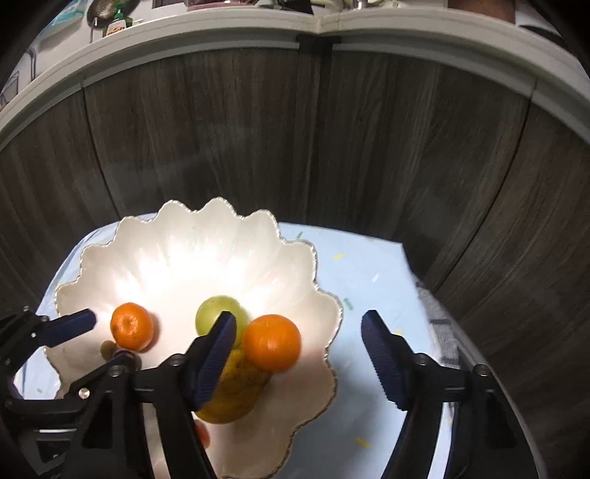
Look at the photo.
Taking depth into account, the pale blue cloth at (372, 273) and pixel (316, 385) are 167 mm apart.
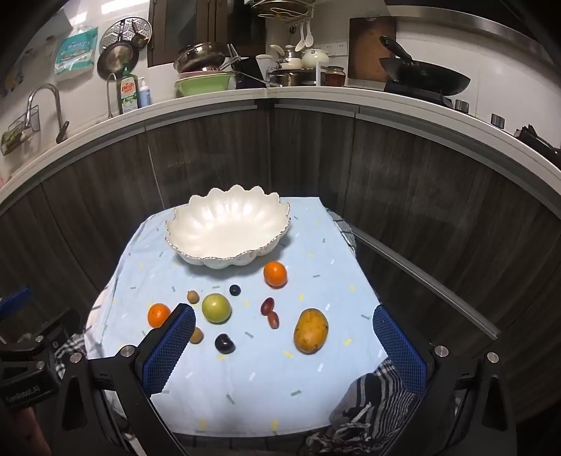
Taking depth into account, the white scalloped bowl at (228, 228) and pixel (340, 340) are 370 mm apart.
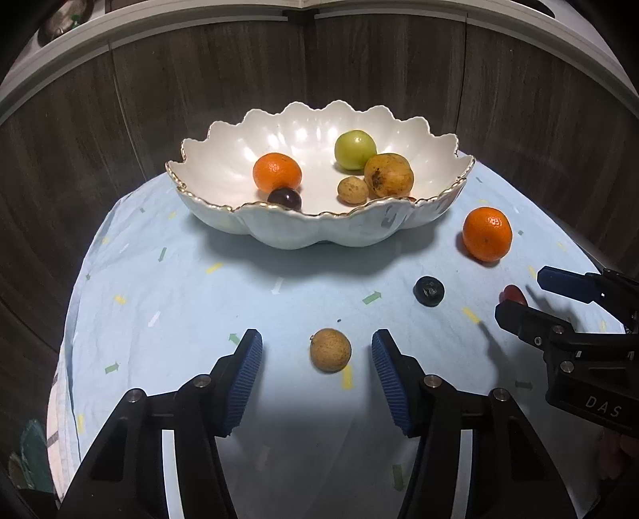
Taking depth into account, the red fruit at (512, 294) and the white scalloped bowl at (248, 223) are 183 mm apart.
